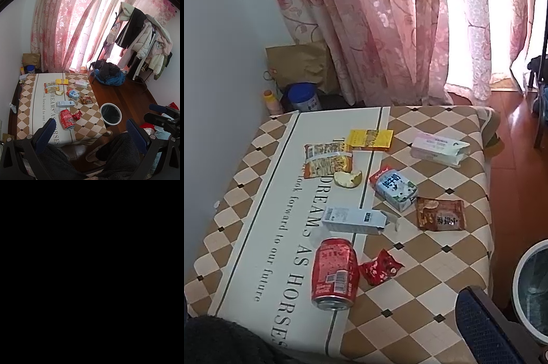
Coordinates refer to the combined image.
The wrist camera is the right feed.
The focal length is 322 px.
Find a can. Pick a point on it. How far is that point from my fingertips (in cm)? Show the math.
Where the fingertips would meet: pixel (325, 283), depth ≈ 12.9 cm
Can: pixel (335, 273), depth ≈ 48.4 cm
Forward = object depth - fingertip depth = 48.4 - 12.9 = 35.5 cm
Right of the fingertips ≈ 1.9 cm
Down from the fingertips ≈ 8.4 cm
Distance = sqrt(forward^2 + right^2 + down^2) = sqrt(35.5^2 + 1.9^2 + 8.4^2) = 36.5 cm
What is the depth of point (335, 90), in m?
1.482
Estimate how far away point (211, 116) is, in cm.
113.9
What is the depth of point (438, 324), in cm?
43.7
